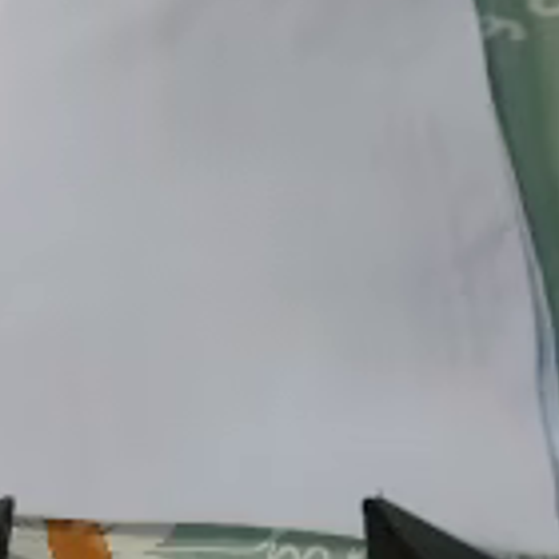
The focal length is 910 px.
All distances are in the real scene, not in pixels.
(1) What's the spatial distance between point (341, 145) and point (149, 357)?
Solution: Around 0.103 m, point to point.
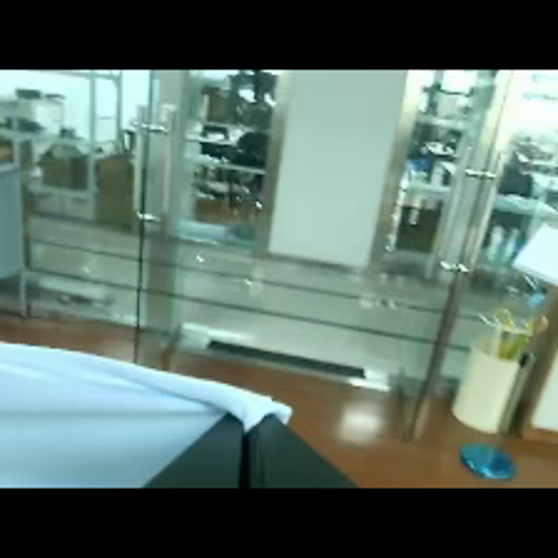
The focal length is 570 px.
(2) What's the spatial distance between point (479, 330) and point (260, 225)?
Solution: Around 0.701 m, point to point.
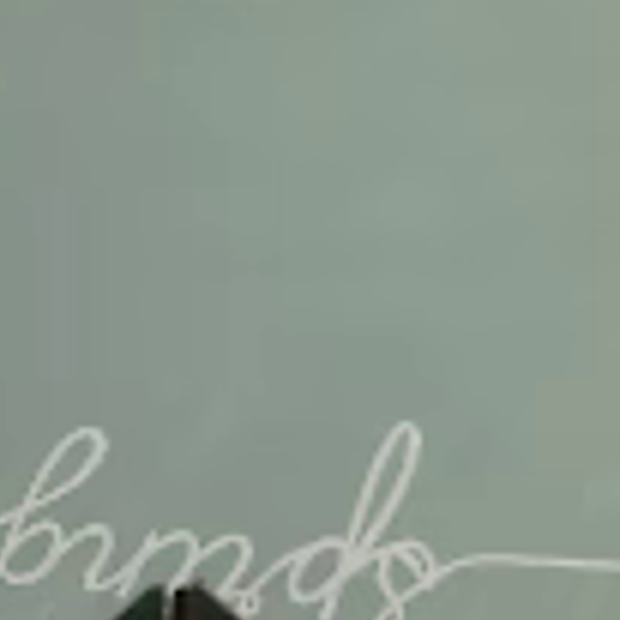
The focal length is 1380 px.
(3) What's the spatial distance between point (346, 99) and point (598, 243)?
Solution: Around 0.053 m, point to point.
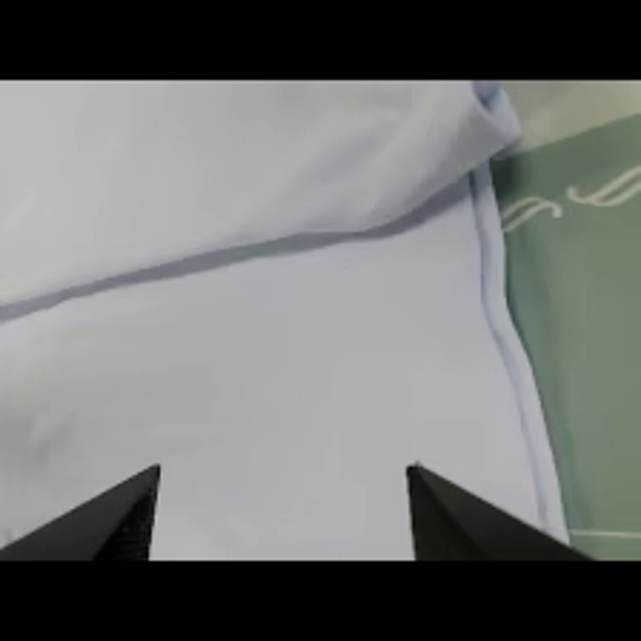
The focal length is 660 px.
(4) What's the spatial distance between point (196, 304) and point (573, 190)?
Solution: Around 0.189 m, point to point.
